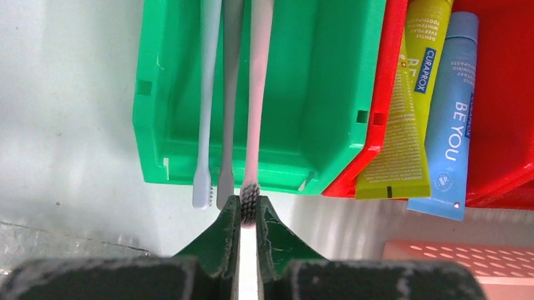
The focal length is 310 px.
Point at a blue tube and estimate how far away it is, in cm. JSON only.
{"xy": [452, 119], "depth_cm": 21.3}
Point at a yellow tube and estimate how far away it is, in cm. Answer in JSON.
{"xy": [409, 119], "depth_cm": 18.6}
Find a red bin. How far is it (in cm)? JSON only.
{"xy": [517, 61], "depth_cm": 20.3}
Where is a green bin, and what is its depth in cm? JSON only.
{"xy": [323, 97], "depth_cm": 20.7}
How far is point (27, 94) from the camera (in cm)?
20.8
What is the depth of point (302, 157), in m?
0.234
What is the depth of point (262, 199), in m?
0.131
